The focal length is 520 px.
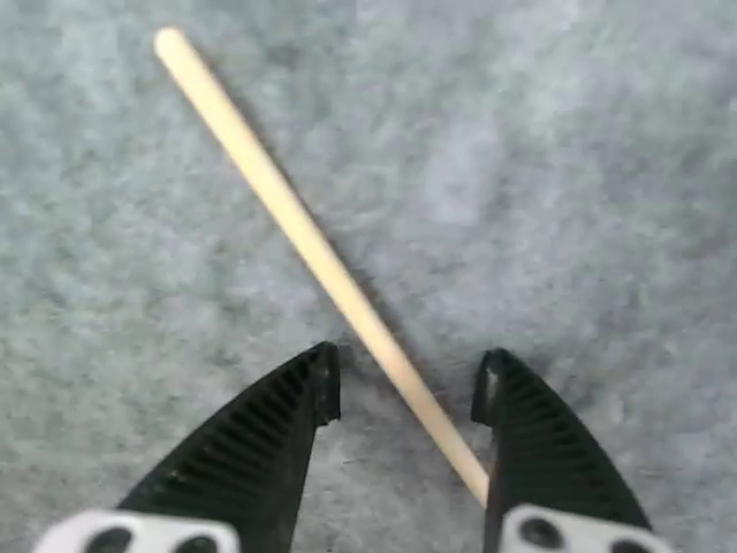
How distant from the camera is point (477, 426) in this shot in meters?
0.146

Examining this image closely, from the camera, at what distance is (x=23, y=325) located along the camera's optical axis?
13.4cm

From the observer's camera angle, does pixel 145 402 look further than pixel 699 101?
Yes

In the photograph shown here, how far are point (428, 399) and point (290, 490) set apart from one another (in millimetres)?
48

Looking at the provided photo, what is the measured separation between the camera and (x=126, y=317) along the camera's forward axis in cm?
13.1

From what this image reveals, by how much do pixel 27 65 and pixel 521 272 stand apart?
11.5cm

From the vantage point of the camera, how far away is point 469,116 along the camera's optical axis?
0.110 meters

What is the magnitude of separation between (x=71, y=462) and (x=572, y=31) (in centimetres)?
17.1

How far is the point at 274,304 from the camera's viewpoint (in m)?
0.130

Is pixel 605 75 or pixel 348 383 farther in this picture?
pixel 348 383

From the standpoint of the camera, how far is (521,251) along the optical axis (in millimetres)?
122

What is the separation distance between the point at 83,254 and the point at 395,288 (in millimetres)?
75

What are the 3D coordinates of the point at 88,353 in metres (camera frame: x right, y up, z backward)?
(-0.072, -0.022, -0.137)

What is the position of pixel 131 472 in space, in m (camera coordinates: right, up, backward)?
(-0.068, -0.060, -0.156)

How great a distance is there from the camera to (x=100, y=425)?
14.8cm

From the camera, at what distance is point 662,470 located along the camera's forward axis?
14.9 centimetres

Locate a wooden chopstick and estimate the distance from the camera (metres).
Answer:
(312, 247), 0.119 metres
